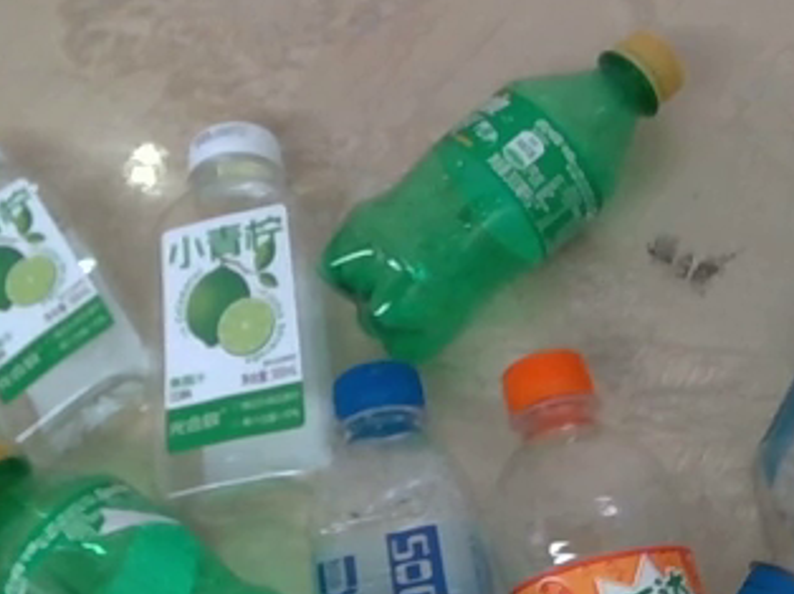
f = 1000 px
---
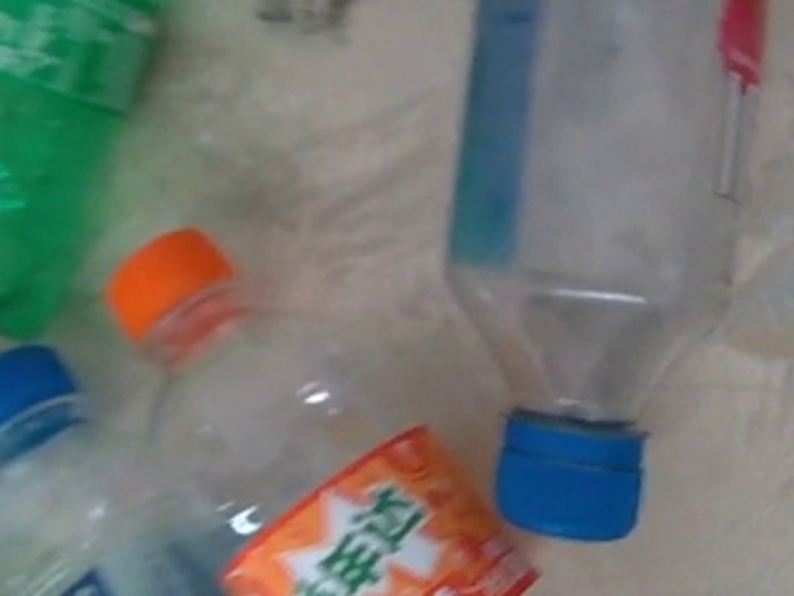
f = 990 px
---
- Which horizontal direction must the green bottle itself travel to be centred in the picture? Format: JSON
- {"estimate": "right"}
